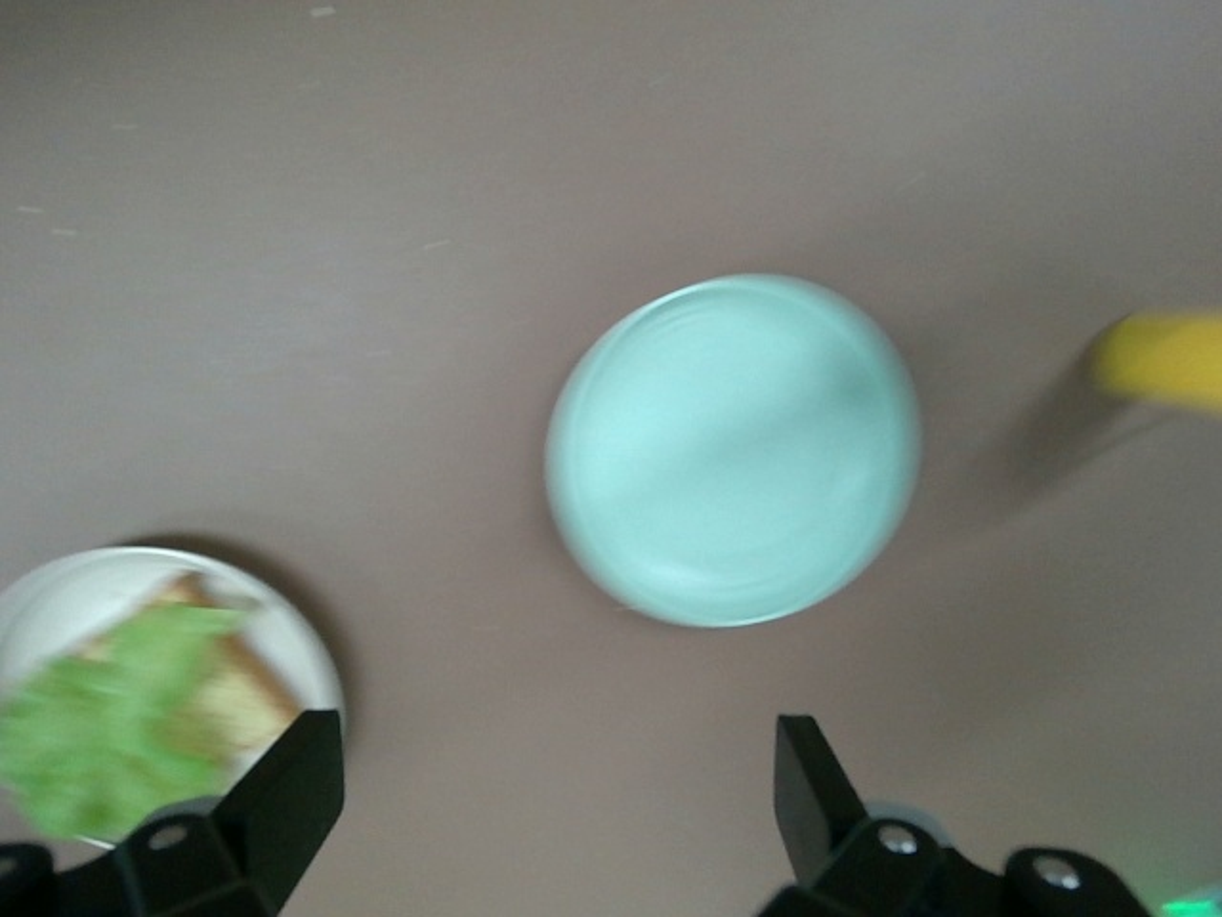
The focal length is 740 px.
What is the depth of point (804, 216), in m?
0.413
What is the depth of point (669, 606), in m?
0.439
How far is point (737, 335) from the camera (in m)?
0.418
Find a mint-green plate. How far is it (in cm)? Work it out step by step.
Location: (736, 434)
Endpoints: (548, 450), (917, 450)
Span in the image = 917 − 548 = 369 px
Actual span ≈ 22.3 cm
Depth = focal length × actual span ÷ span in the image = 740 × 22.3 ÷ 369 = 44.7 cm
